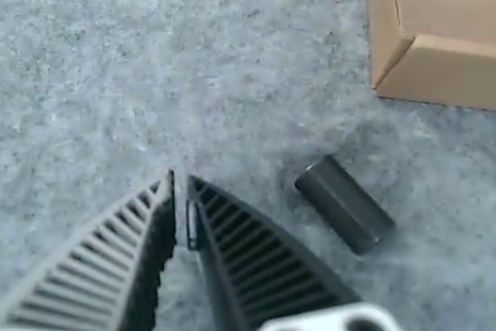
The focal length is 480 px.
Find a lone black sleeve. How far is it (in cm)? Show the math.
Pixel: (346, 203)
Edges: (309, 166), (379, 243)
Size in pixels = sqrt((379 - 309)^2 + (243 - 166)^2) = 104 px
Actual size ≈ 3.4 cm
Depth = focal length * actual size / size in pixels = 480 * 3.4 / 104 = 15.7 cm
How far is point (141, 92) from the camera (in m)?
0.19
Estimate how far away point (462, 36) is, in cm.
21.0
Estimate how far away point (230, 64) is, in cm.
19.2
